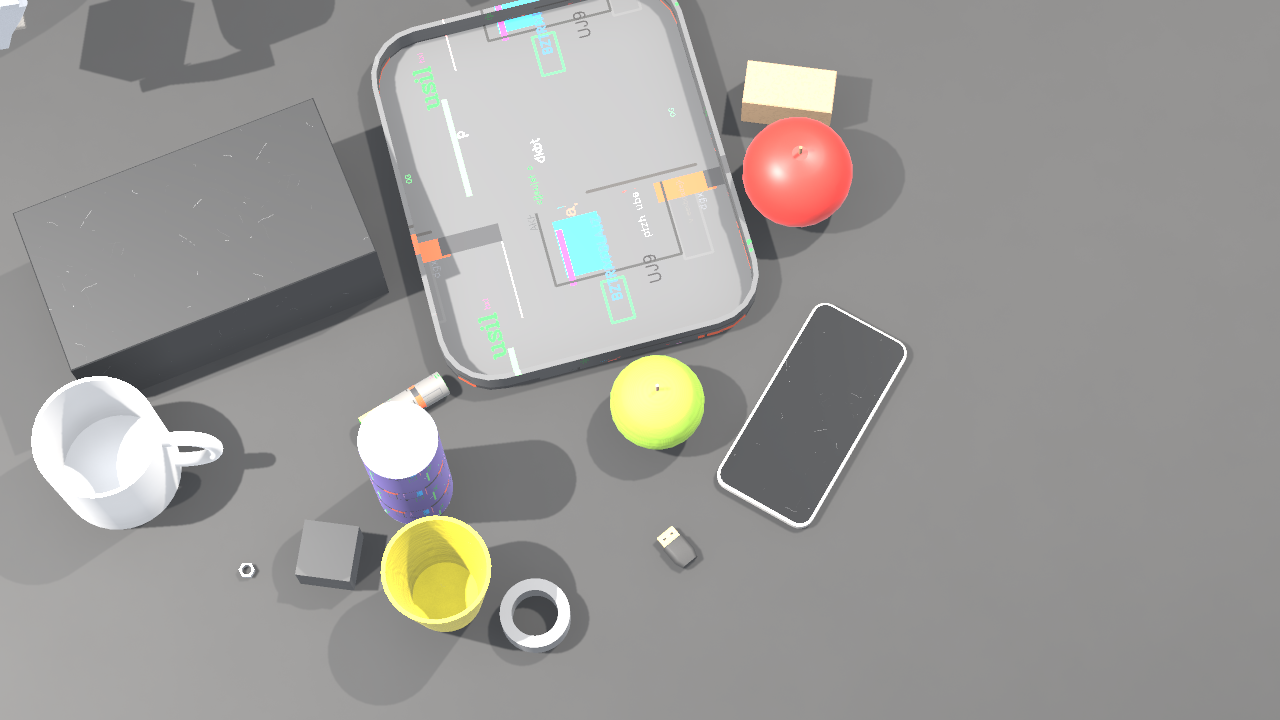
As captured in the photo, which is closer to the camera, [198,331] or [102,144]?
[198,331]

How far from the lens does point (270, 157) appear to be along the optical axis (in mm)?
1782

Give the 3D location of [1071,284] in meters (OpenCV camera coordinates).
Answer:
(0.310, -0.054, 1.843)

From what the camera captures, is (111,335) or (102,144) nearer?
(111,335)

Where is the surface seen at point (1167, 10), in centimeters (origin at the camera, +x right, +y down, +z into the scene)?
(39.3, -26.0, 190.7)

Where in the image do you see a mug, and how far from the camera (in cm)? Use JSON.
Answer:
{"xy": [111, 451], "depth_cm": 180.7}

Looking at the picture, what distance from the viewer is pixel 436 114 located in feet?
6.18

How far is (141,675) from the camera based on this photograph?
69.39 inches

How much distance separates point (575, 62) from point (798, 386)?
29.9 cm

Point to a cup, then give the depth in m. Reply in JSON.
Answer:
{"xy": [437, 572], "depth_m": 1.779}

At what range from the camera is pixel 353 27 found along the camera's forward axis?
1908mm

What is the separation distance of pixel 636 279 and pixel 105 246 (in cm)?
37.5

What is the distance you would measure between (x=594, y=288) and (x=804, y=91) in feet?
0.68

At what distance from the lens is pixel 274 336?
6.011 feet

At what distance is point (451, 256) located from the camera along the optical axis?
1.85 metres

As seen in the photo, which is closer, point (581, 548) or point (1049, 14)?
point (581, 548)

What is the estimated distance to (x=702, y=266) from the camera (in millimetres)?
1846

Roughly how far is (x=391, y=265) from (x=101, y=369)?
0.737 ft

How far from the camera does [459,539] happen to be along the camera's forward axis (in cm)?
173.4
